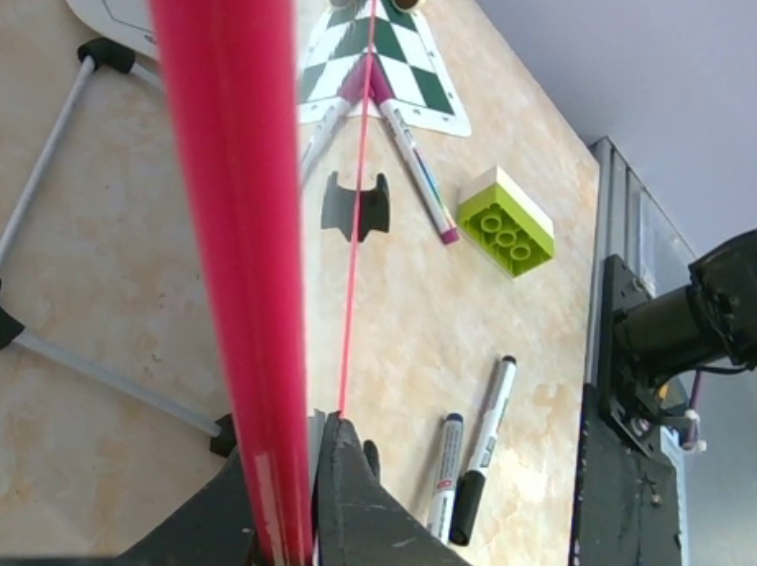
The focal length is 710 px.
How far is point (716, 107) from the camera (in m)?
0.724
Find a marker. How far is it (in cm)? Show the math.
Location: (381, 91)
Opposite edges: (373, 74), (452, 242)
Span in the image = sqrt((452 - 373)**2 + (242 - 74)**2) = 186 px
True span ~ 12.3 cm
Distance = focal length * true span / span in the image = 710 * 12.3 / 186 = 47.0 cm
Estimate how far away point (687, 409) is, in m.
0.577
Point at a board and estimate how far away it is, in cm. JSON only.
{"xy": [406, 46], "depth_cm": 52.4}
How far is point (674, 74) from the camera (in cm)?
71.6
